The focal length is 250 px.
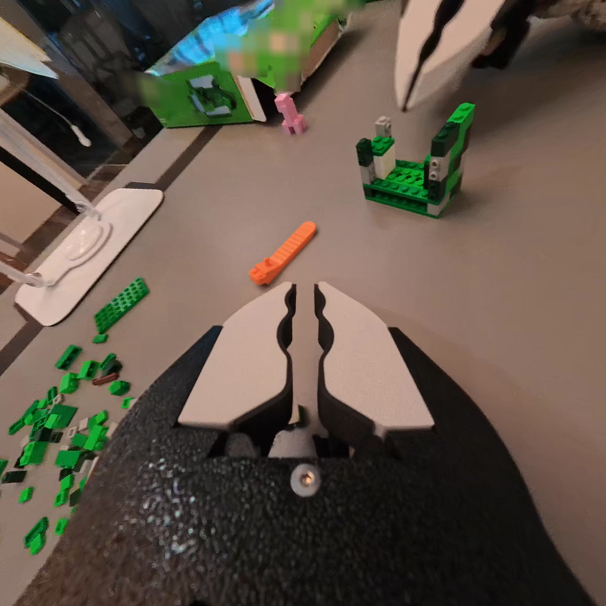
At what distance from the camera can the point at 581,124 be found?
18.2 centimetres

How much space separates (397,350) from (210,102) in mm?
469

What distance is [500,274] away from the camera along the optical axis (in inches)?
6.02

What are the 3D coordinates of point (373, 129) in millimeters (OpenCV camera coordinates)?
(74, -182, 266)

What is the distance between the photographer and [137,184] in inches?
16.67

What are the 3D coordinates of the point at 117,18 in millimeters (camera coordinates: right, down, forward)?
(-1860, -2851, 2550)

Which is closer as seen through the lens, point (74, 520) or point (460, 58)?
point (74, 520)

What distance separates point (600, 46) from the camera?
0.21m

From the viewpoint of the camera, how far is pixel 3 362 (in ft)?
0.99

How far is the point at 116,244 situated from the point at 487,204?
41.0cm

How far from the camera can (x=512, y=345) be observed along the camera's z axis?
13.4 centimetres

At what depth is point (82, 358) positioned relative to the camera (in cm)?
25.4

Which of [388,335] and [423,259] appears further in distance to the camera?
[423,259]

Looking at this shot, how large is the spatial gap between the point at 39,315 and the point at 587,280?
0.52m

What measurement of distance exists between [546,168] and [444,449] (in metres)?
0.22

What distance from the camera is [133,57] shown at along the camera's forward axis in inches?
105.12

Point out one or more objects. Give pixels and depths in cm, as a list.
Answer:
- green plate [121,305]: 26.8 cm
- model [405,106]: 19.3 cm
- green set box [210,95]: 37.1 cm
- orange brick separator [283,252]: 21.8 cm
